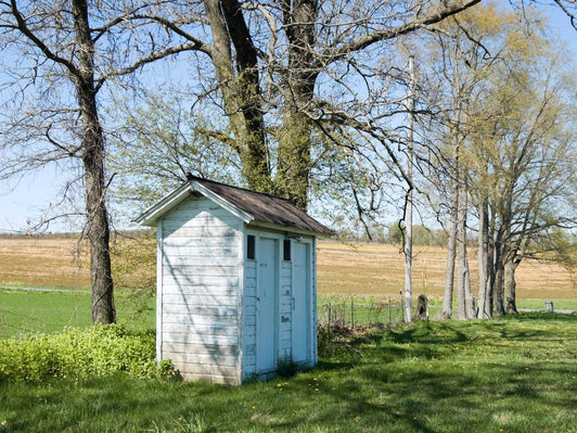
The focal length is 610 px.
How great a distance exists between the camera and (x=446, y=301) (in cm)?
3043

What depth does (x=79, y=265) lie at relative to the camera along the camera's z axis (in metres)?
12.8

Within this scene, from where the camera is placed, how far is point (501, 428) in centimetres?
657

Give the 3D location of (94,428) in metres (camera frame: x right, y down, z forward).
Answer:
(-2.04, 2.23, 6.49)

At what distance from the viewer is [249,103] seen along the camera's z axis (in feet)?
49.4

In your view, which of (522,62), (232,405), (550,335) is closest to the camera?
(232,405)

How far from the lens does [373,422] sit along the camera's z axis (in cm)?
686

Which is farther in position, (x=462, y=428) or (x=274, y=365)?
(x=274, y=365)

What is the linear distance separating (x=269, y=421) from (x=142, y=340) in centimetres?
456

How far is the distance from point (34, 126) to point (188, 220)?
5112 mm

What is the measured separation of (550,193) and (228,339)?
26.3 m

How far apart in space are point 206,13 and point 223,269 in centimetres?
980

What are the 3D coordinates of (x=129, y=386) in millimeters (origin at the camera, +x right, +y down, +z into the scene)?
(-2265, 2427, 8762)

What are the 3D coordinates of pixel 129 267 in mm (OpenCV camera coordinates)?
(-3741, 1200, 14473)

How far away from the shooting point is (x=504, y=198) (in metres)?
31.1

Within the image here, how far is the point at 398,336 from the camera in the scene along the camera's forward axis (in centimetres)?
1737

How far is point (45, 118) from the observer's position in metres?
13.1

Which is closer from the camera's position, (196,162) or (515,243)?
(196,162)

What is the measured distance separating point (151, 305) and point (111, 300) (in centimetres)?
2118

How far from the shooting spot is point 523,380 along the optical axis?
9.58 meters

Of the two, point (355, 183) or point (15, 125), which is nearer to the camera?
point (15, 125)

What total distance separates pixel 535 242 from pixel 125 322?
26559mm

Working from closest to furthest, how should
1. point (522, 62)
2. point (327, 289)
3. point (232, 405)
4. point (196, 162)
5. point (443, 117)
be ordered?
point (232, 405) < point (443, 117) < point (196, 162) < point (522, 62) < point (327, 289)
